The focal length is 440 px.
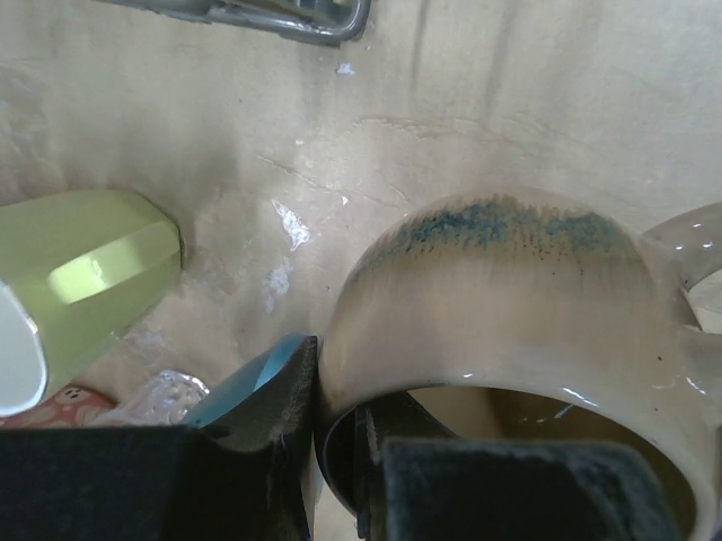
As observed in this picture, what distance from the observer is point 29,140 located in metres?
0.263

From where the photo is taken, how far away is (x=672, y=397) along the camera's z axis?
7.4 centimetres

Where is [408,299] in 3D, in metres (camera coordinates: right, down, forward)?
(0.009, 0.005, 0.090)

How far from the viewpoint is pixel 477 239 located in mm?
93

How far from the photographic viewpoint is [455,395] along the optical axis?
0.155 metres

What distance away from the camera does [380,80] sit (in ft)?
0.680

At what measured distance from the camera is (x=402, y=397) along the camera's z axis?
3.62 inches

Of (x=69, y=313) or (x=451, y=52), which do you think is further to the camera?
(x=451, y=52)

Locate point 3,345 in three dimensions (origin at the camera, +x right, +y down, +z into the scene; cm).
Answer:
(-14.8, 2.9, 17.6)

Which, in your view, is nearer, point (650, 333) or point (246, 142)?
point (650, 333)

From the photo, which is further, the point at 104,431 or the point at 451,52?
the point at 451,52

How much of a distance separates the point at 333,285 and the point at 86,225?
127 millimetres

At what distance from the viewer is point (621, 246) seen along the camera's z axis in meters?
0.091

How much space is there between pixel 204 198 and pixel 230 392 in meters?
0.112

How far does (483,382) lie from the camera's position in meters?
0.074

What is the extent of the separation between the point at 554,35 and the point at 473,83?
0.038 m

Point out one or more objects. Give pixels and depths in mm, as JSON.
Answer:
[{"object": "beige mug", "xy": [508, 293], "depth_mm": 82}]

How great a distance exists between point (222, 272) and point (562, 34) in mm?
218
